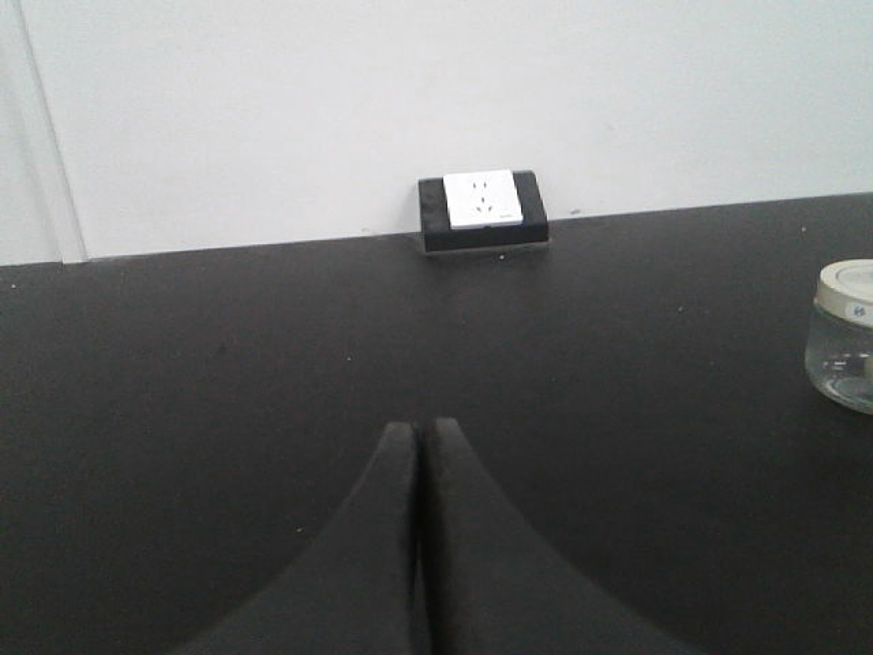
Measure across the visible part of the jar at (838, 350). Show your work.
Actual size ≈ 9.0 cm
Endpoints: (838, 262), (838, 403)
Size in pixels = 403 - 262 = 141 px
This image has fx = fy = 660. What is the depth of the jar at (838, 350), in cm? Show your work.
Depth = focal length · actual size / size in pixels = 660 · 9.0 / 141 = 42.1 cm
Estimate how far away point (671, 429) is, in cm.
42.4
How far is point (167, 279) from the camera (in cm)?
74.3
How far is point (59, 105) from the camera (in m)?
0.77
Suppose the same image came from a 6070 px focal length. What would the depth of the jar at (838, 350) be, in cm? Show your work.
Depth = focal length · actual size / size in pixels = 6070 · 9.0 / 141 = 387.4 cm
